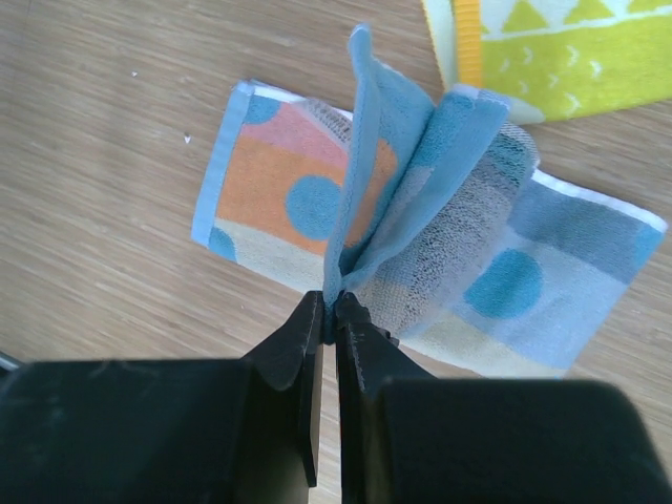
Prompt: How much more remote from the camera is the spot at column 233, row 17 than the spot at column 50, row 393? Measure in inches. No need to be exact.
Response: ~10 inches.

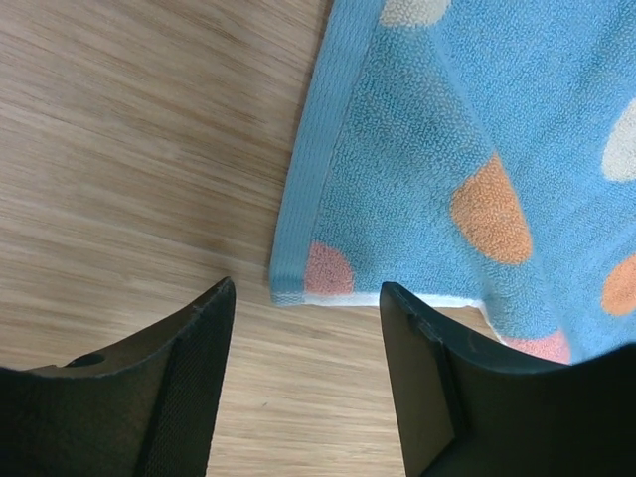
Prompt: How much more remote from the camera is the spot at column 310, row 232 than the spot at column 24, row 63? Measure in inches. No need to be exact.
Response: ~2 inches.

